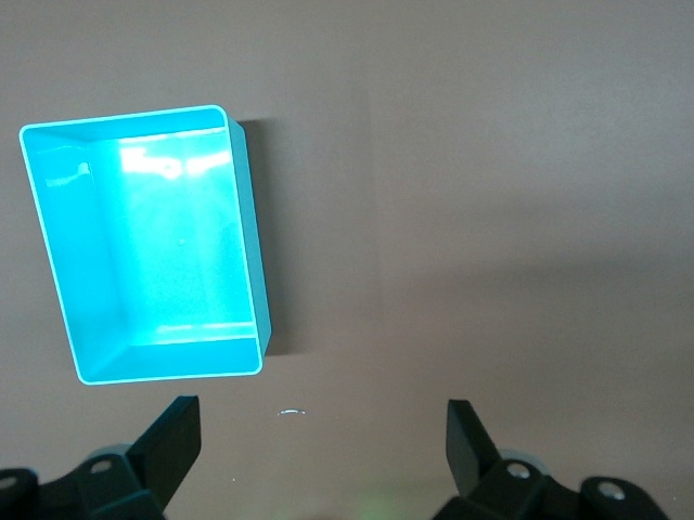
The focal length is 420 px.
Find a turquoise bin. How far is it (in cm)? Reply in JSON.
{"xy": [143, 195], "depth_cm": 58.9}
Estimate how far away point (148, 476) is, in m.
0.114
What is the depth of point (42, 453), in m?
0.680
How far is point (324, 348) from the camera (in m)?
0.626
